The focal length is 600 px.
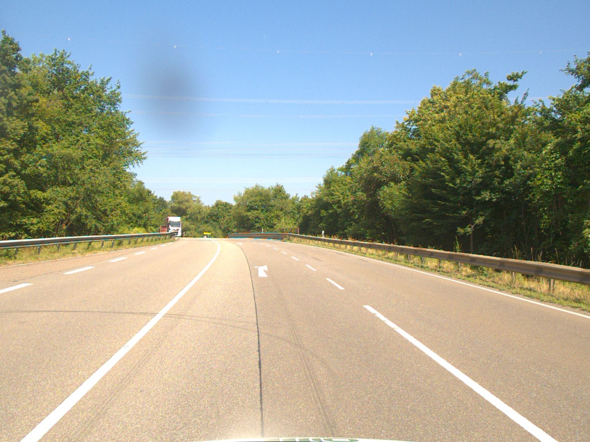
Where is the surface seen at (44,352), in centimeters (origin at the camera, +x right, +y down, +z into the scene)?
(-294, 147, 693)

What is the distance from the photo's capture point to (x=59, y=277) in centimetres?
1601

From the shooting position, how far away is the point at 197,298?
11.8 metres

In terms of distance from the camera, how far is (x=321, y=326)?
349 inches

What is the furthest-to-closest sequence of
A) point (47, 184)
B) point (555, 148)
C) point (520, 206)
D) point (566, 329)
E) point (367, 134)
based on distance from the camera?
point (367, 134), point (47, 184), point (520, 206), point (555, 148), point (566, 329)

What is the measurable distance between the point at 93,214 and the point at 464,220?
27.0 meters

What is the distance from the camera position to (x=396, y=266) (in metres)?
22.3

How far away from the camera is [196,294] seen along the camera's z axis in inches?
496

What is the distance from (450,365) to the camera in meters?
6.63

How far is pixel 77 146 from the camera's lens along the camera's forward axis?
43.0 meters

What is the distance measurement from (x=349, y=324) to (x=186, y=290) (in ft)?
17.2

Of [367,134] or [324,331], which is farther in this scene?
[367,134]

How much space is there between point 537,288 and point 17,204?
3498 centimetres

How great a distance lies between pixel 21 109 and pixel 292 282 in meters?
31.4

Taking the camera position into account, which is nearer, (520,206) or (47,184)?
(520,206)

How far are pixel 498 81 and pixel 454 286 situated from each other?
2389cm

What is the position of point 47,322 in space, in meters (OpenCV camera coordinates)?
(-3.74, 1.46, 8.92)

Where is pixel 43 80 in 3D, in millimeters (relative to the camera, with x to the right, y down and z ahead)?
(-20890, -11124, 48920)

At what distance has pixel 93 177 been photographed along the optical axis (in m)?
45.4

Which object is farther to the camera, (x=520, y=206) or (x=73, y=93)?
(x=73, y=93)

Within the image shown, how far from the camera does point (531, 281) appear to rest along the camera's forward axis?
15972mm

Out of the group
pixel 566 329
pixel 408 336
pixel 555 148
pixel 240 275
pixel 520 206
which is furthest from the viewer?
pixel 520 206

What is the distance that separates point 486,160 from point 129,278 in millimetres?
19153
